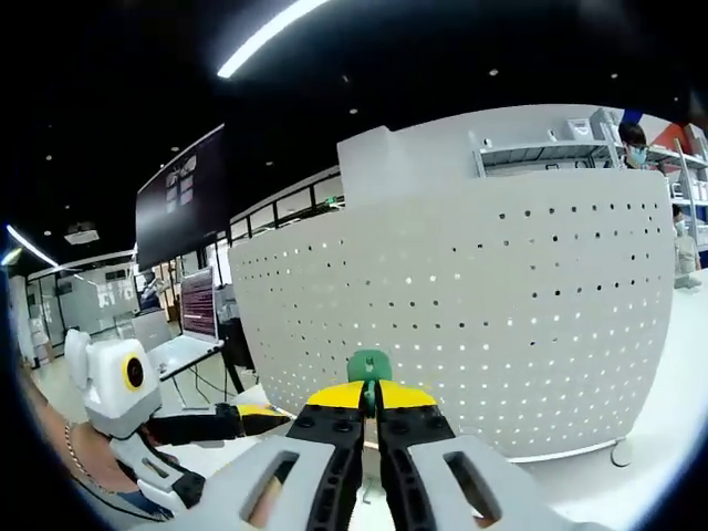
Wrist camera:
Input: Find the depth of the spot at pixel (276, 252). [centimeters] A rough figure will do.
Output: It's about 34 cm away.
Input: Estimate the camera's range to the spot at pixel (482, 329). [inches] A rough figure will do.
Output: It's about 8 in away.
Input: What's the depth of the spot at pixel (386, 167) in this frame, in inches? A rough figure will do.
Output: Its depth is about 105 in.
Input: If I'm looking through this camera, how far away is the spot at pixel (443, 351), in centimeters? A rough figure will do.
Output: I'd say 24 cm.
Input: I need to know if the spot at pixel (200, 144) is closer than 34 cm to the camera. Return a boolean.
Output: False
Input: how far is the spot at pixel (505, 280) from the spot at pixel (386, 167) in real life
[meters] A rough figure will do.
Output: It's about 2.78 m.
